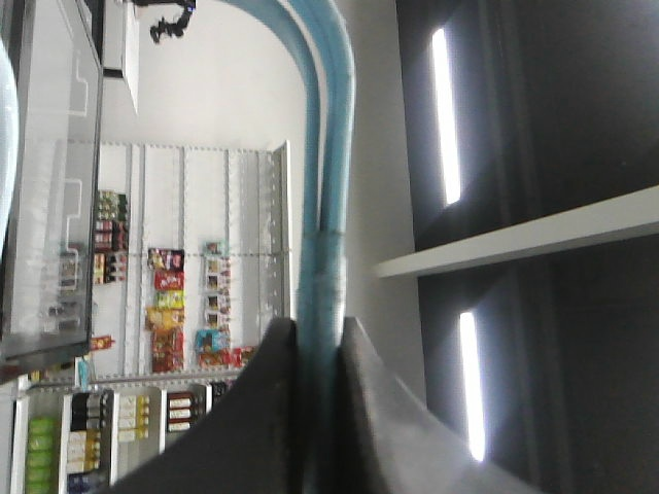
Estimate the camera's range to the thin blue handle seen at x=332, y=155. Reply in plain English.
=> From the viewpoint of this photo, the thin blue handle seen at x=332, y=155 is 0.115 meters away.
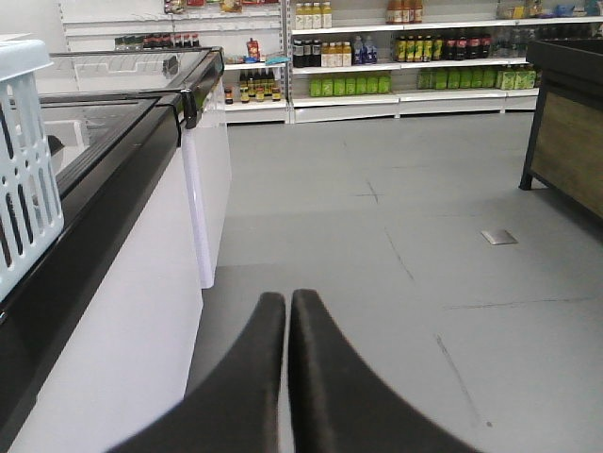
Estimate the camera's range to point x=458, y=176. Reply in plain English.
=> From the viewpoint of this photo, point x=458, y=176 is 2.743 meters away.
